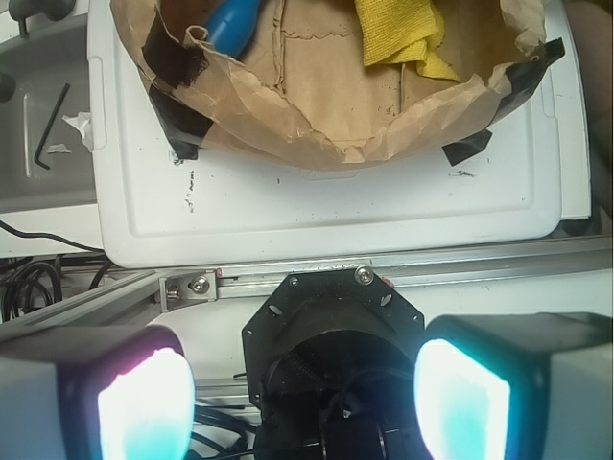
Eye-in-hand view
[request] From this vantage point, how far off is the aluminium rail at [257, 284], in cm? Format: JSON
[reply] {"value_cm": 29.9}
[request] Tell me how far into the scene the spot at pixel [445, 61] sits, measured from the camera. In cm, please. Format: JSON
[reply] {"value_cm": 27.3}
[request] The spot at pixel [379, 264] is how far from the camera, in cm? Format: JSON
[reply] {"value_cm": 29.6}
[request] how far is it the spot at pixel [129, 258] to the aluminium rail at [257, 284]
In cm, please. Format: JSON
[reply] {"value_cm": 12.5}
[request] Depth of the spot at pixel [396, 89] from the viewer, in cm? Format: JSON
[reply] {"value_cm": 28.7}
